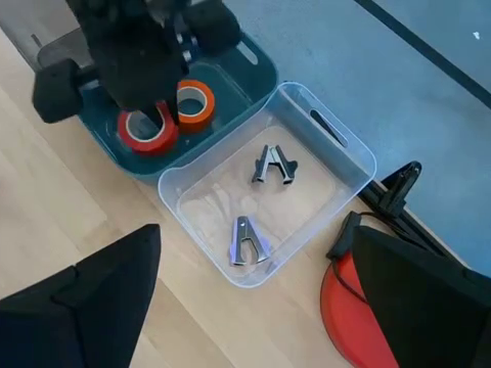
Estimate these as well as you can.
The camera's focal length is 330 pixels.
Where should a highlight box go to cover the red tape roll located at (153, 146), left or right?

left

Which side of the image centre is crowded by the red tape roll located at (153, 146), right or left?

left

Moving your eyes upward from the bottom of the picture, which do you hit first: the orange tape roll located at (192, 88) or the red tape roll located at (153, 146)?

the red tape roll

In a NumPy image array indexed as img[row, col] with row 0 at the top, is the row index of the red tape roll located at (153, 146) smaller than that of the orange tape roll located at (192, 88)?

no

